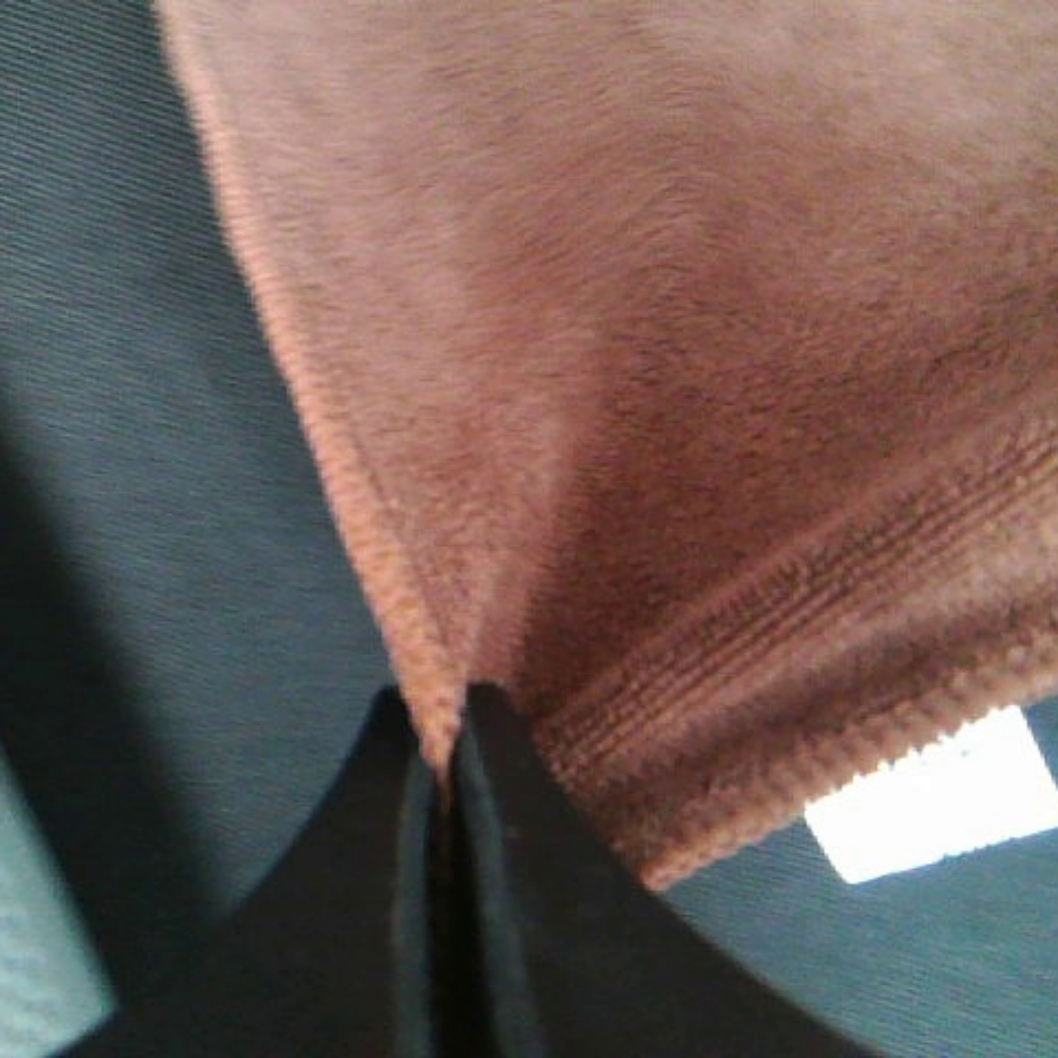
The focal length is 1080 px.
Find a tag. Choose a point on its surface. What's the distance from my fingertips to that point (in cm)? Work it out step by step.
Where the fingertips would meet: pixel (431, 766), depth ≈ 12.1 cm
Tag: pixel (937, 799), depth ≈ 25.9 cm
Forward = object depth − fingertip depth = 25.9 − 12.1 = 13.8 cm
Right of the fingertips ≈ 12.0 cm
Down from the fingertips ≈ 4.4 cm
Distance = √(forward² + right² + down²) = √(13.8² + 12.0² + 4.4²) = 18.8 cm
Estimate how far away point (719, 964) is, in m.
0.069
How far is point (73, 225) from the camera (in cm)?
26.6
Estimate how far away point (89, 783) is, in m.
0.279
